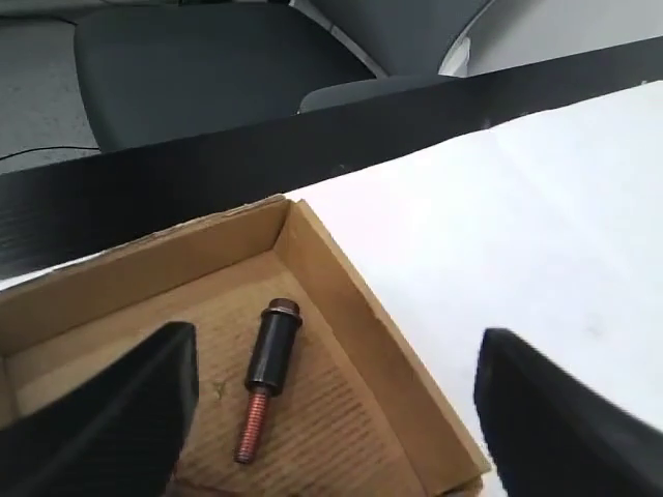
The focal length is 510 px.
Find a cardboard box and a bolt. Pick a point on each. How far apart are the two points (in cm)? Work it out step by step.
Cardboard box: pixel (363, 424), depth ≈ 24.3 cm
Bolt: pixel (282, 320), depth ≈ 24.4 cm
Offset across the image ≈ 6.2 cm
Depth offset = 24.4 - 24.3 = 0.1 cm
Straight-line distance = √(offset across the image² + depth offset²) = √(6.2² + 0.1²) = 6.2 cm
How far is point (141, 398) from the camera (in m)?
0.089
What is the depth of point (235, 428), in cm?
22.7
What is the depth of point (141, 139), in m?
0.708
